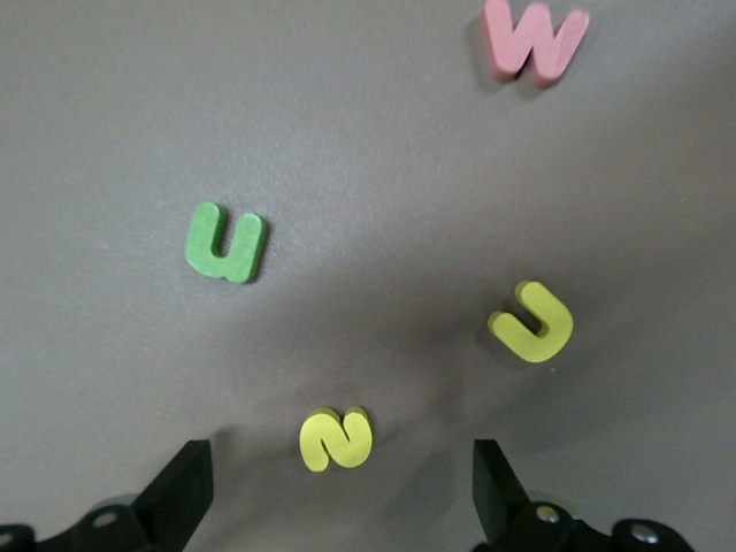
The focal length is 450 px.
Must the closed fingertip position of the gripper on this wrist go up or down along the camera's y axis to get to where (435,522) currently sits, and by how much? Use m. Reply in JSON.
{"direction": "down", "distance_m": 0.025}

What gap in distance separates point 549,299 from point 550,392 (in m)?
0.035

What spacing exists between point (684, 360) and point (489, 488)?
92 millimetres

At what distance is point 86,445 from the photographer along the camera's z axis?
0.153 m

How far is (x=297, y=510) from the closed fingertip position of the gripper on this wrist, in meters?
0.026

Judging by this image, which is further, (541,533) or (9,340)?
(9,340)

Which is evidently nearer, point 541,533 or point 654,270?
point 541,533

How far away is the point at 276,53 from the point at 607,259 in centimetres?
13.6

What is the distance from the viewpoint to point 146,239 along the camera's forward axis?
15.1cm

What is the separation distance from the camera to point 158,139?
0.150 metres

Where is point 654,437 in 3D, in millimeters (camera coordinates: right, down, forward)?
(104, 57, 161)

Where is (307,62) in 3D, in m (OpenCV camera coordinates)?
(-0.022, -0.074, 0.151)

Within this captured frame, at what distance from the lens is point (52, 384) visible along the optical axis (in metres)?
0.152

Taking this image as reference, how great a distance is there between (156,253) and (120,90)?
56mm

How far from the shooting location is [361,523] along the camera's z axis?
0.159 meters

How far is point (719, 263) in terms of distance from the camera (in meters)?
0.159

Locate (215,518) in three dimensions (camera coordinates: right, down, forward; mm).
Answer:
(-55, 84, 156)

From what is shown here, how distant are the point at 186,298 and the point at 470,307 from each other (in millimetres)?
99

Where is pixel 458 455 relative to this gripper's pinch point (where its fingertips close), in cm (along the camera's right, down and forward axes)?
(4.1, 0.0, -0.5)

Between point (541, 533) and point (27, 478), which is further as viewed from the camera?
point (27, 478)

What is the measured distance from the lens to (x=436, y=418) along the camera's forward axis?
15.8 centimetres

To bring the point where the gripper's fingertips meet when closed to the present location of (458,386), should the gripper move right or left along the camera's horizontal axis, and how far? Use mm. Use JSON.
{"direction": "right", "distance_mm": 41}

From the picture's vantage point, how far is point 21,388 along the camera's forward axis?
152mm

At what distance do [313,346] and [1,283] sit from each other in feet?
0.354

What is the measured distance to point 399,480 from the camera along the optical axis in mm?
158
